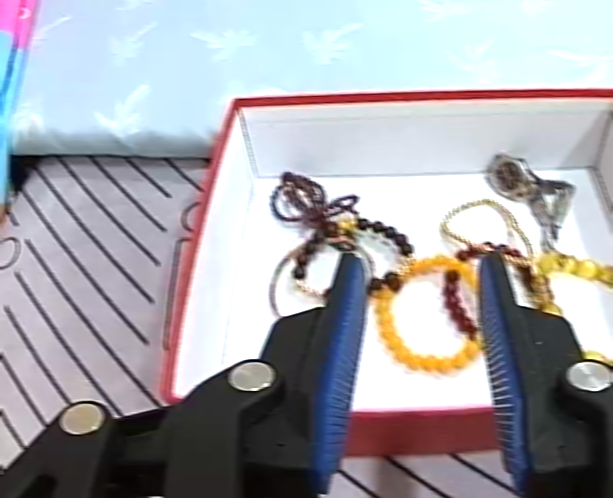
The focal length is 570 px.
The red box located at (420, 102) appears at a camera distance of 12.0 inches.
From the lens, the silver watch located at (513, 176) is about 12.6 inches away.
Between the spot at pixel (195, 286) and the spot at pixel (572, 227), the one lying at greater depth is the spot at pixel (572, 227).
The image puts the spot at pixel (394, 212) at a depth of 13.1 inches.
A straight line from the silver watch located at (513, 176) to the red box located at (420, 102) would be 2.9 inches long.
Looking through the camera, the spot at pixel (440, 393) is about 10.3 inches away.
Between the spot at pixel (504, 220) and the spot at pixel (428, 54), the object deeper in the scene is the spot at pixel (428, 54).
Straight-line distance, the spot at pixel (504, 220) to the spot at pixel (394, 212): 2.5 inches.
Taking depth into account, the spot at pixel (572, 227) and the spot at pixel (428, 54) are 6.1 inches apart.
